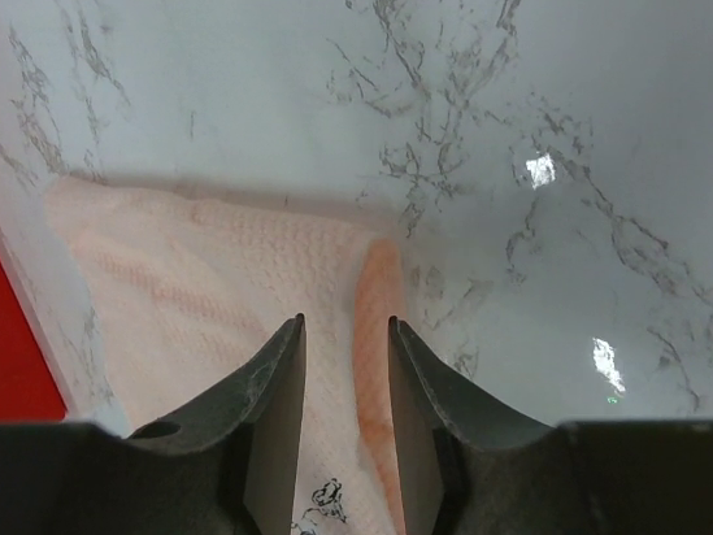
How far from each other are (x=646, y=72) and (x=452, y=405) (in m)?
0.090

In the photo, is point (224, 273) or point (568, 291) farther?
point (224, 273)

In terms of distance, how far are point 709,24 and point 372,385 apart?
147 mm

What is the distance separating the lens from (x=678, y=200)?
12.0 cm

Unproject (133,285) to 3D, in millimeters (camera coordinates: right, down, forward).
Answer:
(-125, 10, 283)

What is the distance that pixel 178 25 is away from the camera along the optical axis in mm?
208

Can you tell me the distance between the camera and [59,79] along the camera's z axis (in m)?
0.285

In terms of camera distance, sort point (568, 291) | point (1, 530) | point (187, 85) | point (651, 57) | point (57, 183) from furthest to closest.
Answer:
1. point (57, 183)
2. point (187, 85)
3. point (568, 291)
4. point (651, 57)
5. point (1, 530)

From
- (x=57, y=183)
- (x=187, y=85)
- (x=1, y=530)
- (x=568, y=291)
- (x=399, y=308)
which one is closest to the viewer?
(x=1, y=530)

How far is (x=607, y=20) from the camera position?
0.383 feet

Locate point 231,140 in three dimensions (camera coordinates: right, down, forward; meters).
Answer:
(-0.052, -0.053, 0.210)

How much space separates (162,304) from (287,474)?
183 mm

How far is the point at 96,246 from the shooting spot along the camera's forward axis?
0.290m

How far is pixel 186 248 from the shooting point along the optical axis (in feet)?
0.774

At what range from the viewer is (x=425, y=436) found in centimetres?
7.8

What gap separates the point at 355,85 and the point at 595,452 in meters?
0.150

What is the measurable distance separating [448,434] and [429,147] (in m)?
0.105

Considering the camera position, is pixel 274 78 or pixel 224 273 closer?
pixel 274 78

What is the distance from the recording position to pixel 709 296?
123 millimetres

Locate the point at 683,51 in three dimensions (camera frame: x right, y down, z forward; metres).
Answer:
(0.072, -0.047, 0.110)

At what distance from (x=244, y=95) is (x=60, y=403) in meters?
0.416

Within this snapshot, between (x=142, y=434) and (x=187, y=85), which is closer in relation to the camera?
(x=142, y=434)

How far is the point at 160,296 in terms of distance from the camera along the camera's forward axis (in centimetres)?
26.8
